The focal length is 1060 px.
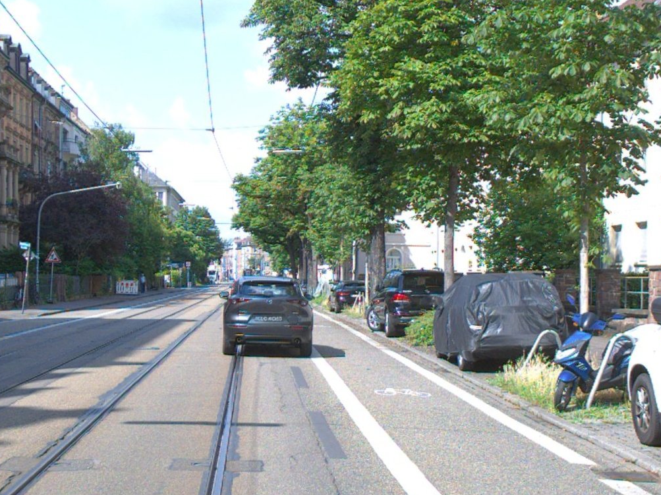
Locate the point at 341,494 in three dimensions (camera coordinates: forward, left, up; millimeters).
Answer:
(7574, -75, -1685)

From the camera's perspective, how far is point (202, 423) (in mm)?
11032

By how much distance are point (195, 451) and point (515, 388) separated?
736 cm

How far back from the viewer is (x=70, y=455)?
9.14m

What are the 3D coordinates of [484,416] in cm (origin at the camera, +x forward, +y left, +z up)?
(1266, -181, -192)

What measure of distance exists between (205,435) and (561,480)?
343 cm

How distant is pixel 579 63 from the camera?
14768 mm

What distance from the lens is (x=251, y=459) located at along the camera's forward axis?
9007 millimetres

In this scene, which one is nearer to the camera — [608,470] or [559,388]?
[608,470]

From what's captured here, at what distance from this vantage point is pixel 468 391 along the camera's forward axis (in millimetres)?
15502

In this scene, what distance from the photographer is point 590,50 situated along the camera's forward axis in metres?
14.8

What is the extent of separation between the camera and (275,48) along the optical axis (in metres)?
36.2

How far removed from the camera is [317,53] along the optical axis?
111 feet

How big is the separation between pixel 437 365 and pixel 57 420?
10.1 m

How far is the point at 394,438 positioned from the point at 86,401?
442cm

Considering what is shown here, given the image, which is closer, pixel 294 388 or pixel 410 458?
pixel 410 458

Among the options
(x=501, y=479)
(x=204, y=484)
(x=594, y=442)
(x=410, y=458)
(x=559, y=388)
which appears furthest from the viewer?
(x=559, y=388)

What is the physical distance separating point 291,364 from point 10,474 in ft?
34.7

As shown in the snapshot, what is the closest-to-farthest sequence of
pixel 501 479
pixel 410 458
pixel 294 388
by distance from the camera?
pixel 501 479 → pixel 410 458 → pixel 294 388

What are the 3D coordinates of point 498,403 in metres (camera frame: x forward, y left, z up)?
(14.16, -2.22, -1.97)

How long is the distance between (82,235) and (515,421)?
60457 mm

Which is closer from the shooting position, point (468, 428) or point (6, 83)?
point (468, 428)

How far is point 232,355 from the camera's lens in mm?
20541
